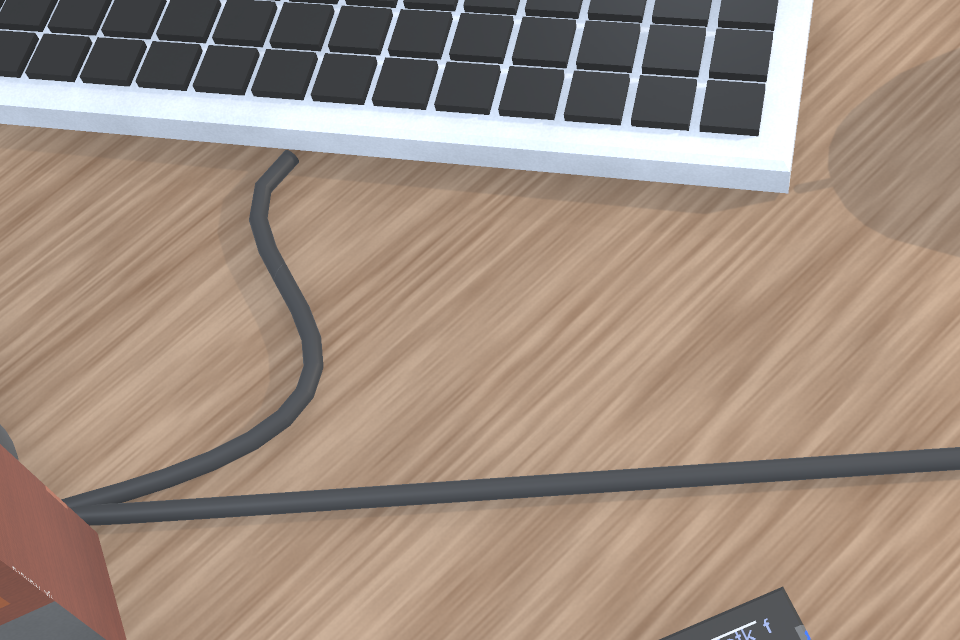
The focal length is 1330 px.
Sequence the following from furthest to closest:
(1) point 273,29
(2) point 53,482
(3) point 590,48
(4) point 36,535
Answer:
1. (1) point 273,29
2. (3) point 590,48
3. (2) point 53,482
4. (4) point 36,535

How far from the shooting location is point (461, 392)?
1.158ft

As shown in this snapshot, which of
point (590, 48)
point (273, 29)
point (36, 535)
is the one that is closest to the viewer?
point (36, 535)

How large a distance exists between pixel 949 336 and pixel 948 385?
0.046ft

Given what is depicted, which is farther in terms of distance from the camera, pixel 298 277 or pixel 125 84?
pixel 125 84

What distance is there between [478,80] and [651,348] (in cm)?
9.5

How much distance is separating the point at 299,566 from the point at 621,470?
84mm

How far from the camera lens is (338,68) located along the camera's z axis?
1.295 feet

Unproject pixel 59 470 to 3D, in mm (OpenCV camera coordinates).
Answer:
(-114, 41, 360)

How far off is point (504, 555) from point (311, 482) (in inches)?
2.18

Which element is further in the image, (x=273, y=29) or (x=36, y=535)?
(x=273, y=29)

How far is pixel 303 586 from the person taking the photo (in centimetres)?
33.2

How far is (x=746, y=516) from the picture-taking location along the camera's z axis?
0.324m

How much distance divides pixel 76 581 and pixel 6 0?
0.212 metres

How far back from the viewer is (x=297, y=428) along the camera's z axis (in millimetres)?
355

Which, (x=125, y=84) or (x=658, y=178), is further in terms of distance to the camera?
(x=125, y=84)

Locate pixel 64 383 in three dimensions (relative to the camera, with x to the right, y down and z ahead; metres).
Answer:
(-0.117, 0.018, 0.374)

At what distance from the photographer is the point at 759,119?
14.25 inches

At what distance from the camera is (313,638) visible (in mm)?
325

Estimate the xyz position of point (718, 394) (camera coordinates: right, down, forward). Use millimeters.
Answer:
(61, 19, 341)

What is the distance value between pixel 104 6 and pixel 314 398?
157 millimetres

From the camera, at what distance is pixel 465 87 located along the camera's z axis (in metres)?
0.384

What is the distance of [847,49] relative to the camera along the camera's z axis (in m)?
0.391
